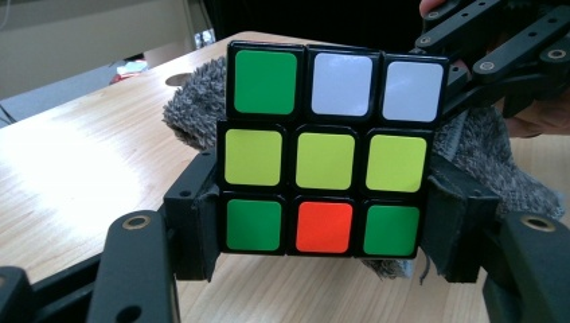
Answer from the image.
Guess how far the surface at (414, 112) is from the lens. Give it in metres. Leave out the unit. 0.074
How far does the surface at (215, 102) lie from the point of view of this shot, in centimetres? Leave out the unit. 16.2
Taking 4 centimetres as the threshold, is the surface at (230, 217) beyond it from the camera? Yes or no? Yes.
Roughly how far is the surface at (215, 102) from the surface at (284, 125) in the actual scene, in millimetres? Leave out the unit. 97
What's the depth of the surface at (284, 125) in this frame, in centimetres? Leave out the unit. 7.6
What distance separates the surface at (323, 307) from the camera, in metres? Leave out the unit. 0.168
